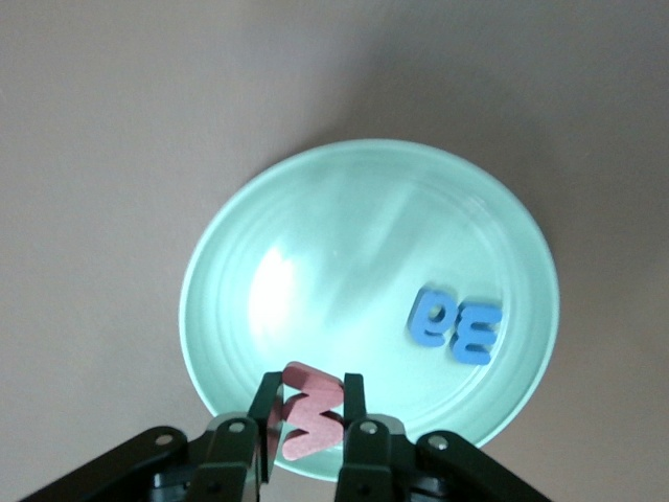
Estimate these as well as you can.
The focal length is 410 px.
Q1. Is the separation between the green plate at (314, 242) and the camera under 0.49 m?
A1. yes

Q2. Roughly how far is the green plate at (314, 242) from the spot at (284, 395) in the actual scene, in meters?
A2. 0.084

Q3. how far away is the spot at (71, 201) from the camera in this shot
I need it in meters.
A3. 0.218

